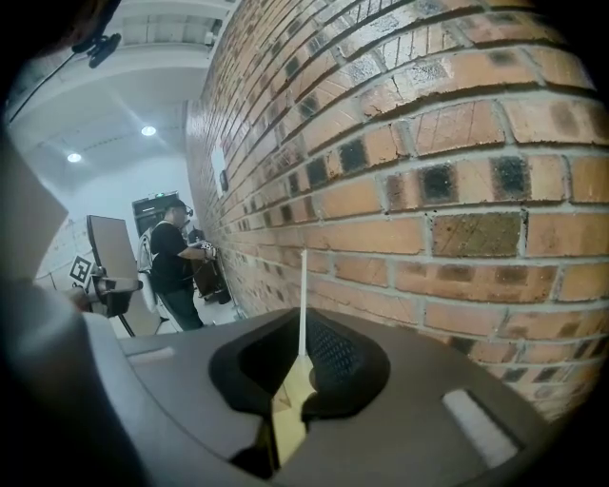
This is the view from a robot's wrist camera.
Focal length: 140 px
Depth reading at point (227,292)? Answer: 2229 millimeters.
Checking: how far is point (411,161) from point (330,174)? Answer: 123 millimeters.
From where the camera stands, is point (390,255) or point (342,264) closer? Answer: Point (390,255).
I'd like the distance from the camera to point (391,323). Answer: 213 millimeters.
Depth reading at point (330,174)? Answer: 223 millimeters.
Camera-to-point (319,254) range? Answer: 302 millimeters.
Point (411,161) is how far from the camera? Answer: 134 millimeters.
